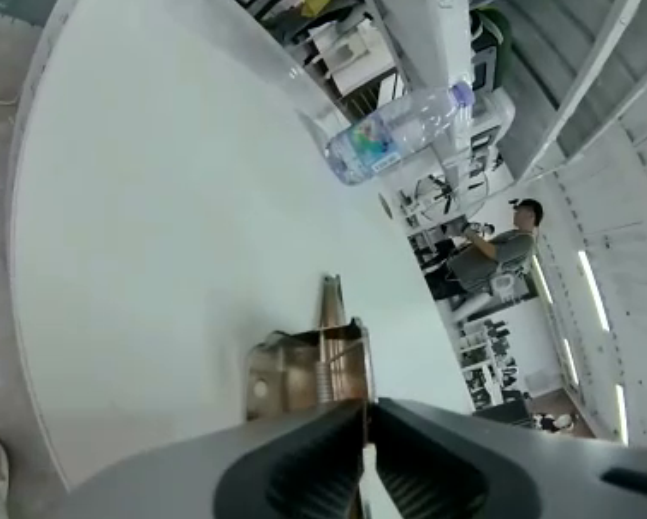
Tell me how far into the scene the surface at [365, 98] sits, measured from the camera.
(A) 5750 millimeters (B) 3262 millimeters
(B) 3262 millimeters
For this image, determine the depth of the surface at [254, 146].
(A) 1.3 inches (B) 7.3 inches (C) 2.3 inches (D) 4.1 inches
(B) 7.3 inches
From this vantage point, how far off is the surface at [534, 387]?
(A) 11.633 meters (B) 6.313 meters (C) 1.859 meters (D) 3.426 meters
(D) 3.426 meters
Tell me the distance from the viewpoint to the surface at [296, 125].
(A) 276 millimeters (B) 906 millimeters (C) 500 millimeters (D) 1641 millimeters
(A) 276 millimeters
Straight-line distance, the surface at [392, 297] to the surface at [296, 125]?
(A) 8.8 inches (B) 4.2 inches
(A) 8.8 inches
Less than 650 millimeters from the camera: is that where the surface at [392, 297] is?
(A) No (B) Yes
(B) Yes
